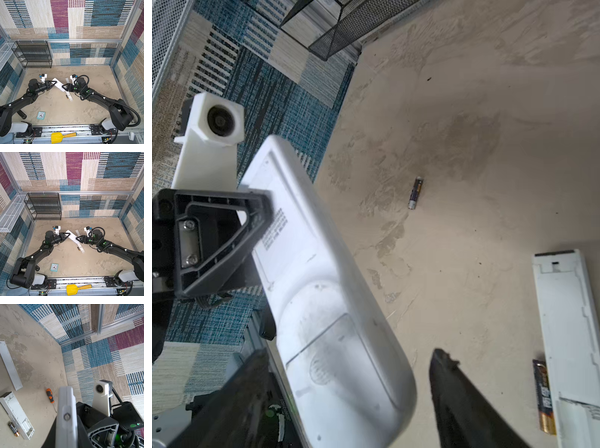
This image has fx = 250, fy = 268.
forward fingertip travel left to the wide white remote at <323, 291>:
2 cm.
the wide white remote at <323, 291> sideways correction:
Left 1 cm.
